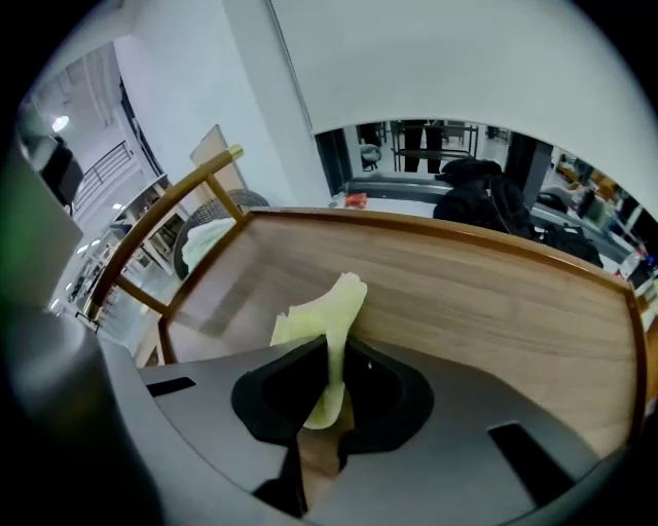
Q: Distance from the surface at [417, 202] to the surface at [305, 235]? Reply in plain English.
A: distance from the surface at [305, 235] to the surface at [417, 202] is roughly 66.6 cm
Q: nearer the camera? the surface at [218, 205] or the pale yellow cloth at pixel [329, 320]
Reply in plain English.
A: Depth-wise, of the surface at [218, 205] and the pale yellow cloth at pixel [329, 320], the nearer is the pale yellow cloth at pixel [329, 320].
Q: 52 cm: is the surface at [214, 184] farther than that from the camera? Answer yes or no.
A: no
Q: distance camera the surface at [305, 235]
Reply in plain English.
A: The distance between the lens and the surface at [305, 235] is 19.7 cm.
